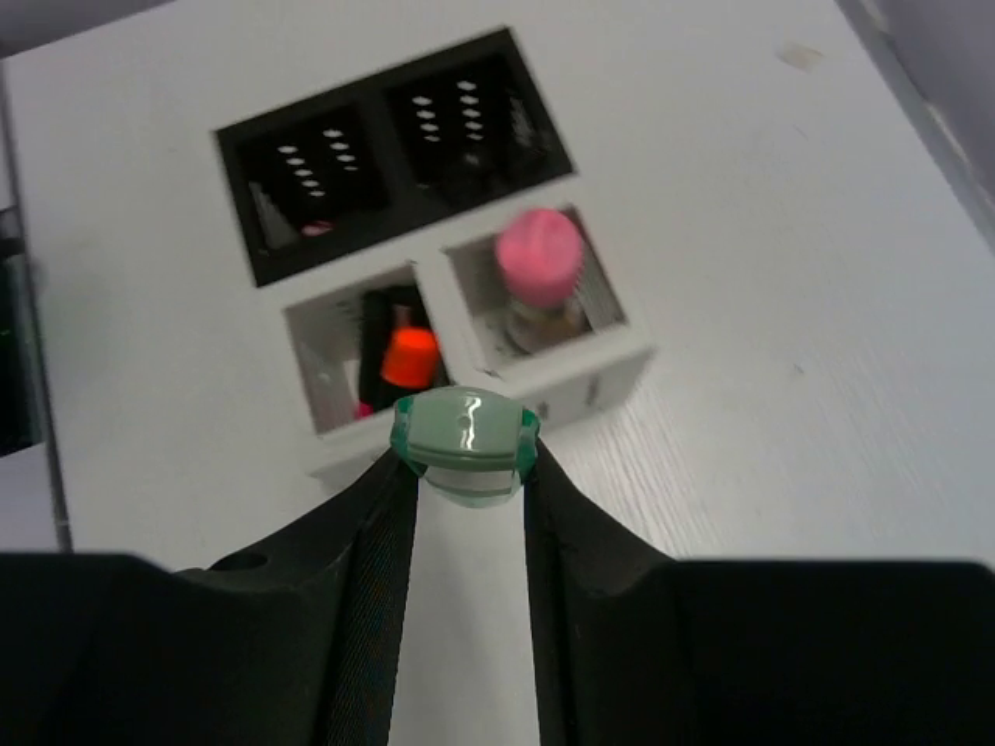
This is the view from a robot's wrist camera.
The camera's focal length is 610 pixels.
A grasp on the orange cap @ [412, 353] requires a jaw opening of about 0.03 m.
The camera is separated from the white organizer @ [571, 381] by 0.31 m.
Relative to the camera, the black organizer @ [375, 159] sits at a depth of 0.34 m.
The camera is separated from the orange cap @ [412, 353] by 0.33 m.
